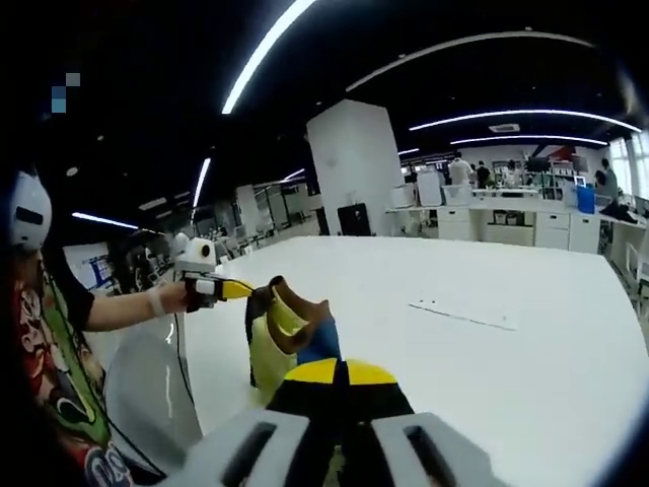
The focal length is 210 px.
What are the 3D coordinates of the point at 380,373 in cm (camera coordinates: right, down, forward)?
(2.1, 5.5, 9.2)

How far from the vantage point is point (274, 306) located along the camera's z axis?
18.0 centimetres

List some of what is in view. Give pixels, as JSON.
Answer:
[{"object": "garment", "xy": [289, 335]}]

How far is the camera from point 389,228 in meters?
3.095

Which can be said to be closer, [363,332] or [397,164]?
[363,332]

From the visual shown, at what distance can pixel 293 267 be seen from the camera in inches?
42.62

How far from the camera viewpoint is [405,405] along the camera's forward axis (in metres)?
0.066

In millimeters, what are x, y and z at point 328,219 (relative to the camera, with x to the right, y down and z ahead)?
(-151, -664, 3476)

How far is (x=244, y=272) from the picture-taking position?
3.907 feet

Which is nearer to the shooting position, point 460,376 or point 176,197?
point 460,376

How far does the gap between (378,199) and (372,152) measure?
0.724 meters

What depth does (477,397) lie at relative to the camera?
0.225 m

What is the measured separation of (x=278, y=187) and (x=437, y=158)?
14.635 feet

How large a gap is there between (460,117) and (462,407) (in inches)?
200.36

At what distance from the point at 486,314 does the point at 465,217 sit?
192.6cm

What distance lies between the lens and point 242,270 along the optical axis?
124.2cm

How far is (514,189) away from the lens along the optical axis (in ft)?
11.445
